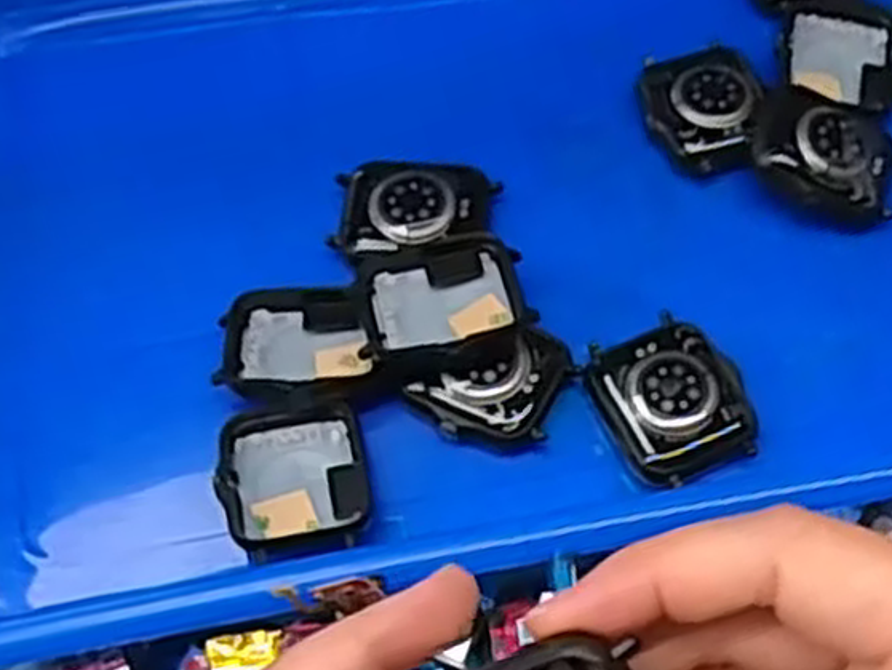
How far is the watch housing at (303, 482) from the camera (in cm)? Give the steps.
Edges: (213, 482), (372, 482)
True size ≈ 4.1 cm
Size in the image = 372 − 213 = 159 px
Focal length ≈ 1180 px
Distance from the camera = focal length × true size / size in the image = 1180 × 4.1 / 159 = 30.4 cm
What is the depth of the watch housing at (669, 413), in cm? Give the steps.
Edges: (642, 333), (703, 475)
True size ≈ 4.1 cm
Size in the image = √((703 − 642)² + (475 − 333)²) = 155 px
Distance from the camera = focal length × true size / size in the image = 1180 × 4.1 / 155 = 31.2 cm
